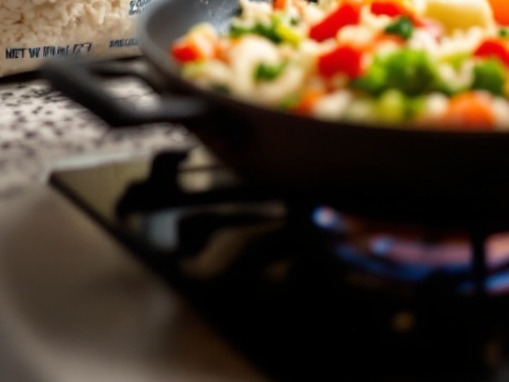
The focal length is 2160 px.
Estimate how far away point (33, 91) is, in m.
1.23
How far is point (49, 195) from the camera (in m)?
1.10
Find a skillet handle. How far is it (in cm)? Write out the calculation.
Location: (110, 102)
Opposite edges: (41, 69), (205, 115)
Size in the image = sqrt((205 - 41)^2 + (115 - 69)^2) = 170 px
True size ≈ 7.5 cm
Distance from the camera = focal length * true size / size in the image = 2160 * 7.5 / 170 = 95.3 cm
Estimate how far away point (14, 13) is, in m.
1.22
